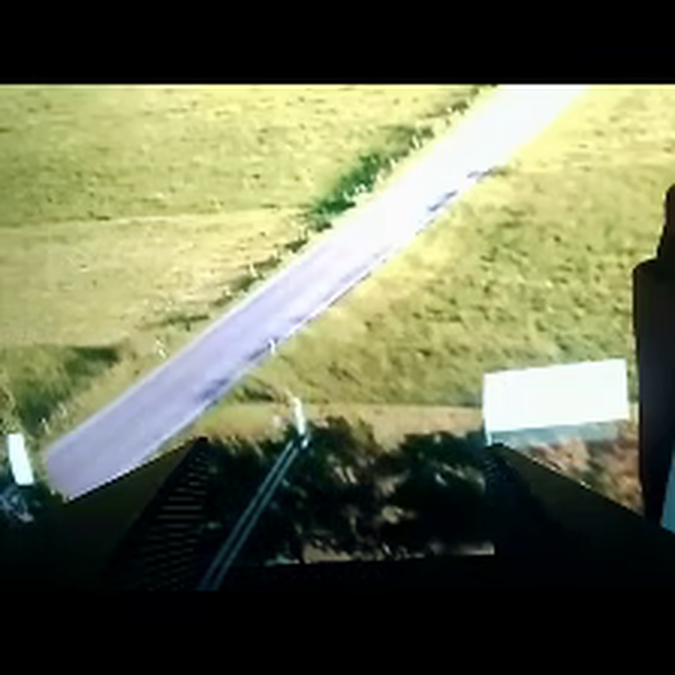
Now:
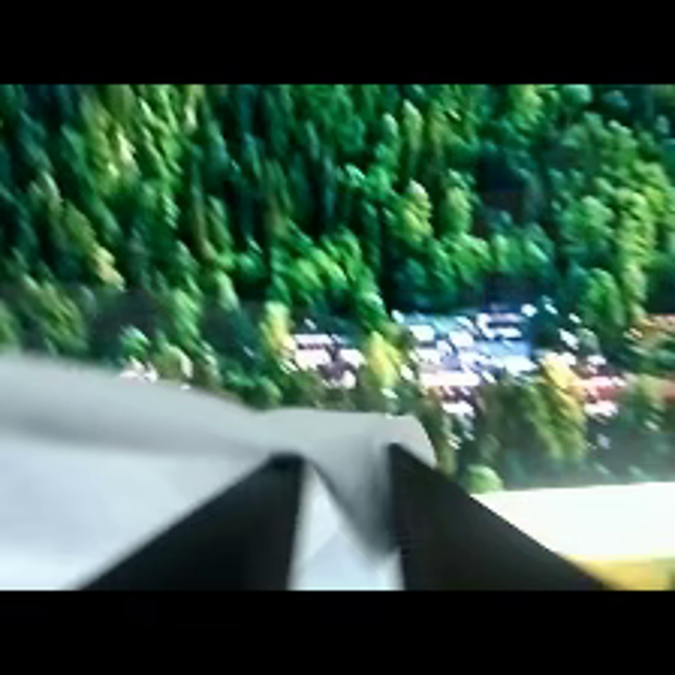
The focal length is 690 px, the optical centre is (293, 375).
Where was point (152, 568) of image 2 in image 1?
on the gripper
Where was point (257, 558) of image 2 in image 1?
on the gripper
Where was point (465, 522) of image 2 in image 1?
on the gripper
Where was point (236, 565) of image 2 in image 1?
on the gripper
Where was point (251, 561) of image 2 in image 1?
on the gripper
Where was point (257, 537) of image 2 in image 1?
on the gripper
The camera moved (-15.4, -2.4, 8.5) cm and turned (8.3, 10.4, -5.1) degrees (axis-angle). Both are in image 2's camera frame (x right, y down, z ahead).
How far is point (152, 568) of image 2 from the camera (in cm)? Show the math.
Match in image 1: it moves with the camera, so can't triangulate
Depth ~ 10.7 cm
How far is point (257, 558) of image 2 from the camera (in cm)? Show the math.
Match in image 1: it moves with the camera, so can't triangulate
Depth ~ 12.4 cm
